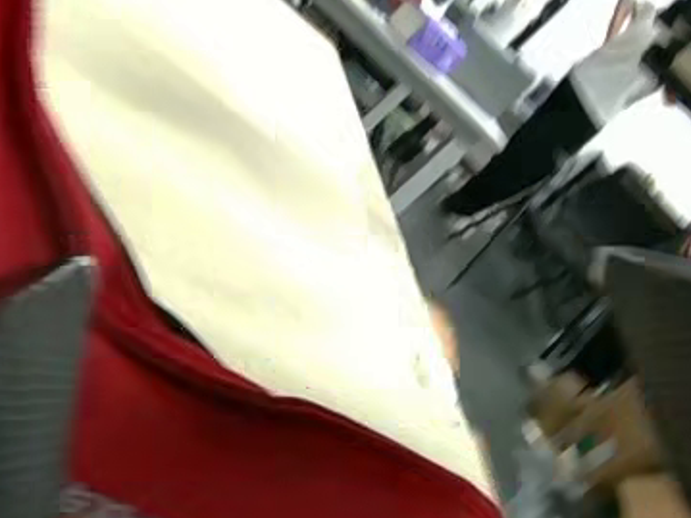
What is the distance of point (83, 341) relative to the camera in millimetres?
95

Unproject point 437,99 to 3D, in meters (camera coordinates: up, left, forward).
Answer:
(0.254, -0.146, 1.204)

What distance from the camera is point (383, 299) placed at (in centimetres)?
32.8

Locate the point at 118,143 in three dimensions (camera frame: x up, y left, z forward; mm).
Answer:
(39, 77, 248)

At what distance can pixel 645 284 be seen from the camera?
9.9 centimetres

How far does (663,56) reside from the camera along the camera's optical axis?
0.240 m

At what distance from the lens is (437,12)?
1203 millimetres

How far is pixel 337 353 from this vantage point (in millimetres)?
263

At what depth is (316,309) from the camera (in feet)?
0.903

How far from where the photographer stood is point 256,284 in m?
0.254

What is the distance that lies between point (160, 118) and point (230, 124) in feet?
0.172

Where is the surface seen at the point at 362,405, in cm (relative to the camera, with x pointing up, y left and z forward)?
(-4.7, -0.5, 25.0)

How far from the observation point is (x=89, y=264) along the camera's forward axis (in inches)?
3.75
